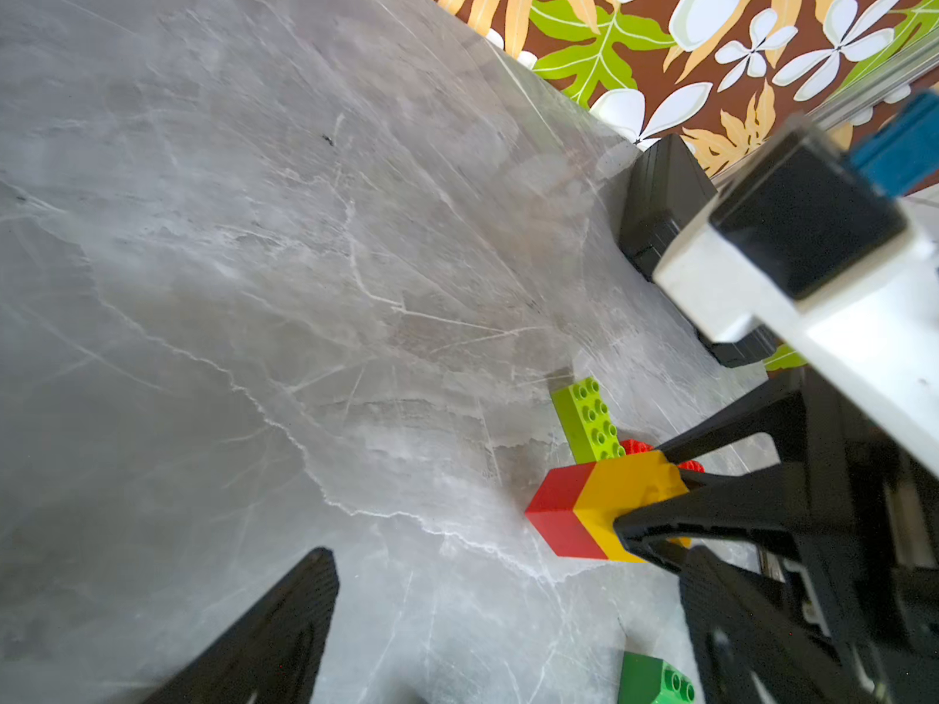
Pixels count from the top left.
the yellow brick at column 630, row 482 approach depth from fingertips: 7.2 cm
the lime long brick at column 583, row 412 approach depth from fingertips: 16.8 cm
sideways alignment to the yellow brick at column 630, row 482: Right 5.6 cm
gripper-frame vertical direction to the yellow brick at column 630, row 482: Down
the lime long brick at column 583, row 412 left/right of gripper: Right
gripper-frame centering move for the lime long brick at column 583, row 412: Right 5.4 cm, down 7.6 cm
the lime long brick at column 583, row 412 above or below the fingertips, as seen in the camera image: Above
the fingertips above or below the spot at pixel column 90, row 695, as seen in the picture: Above
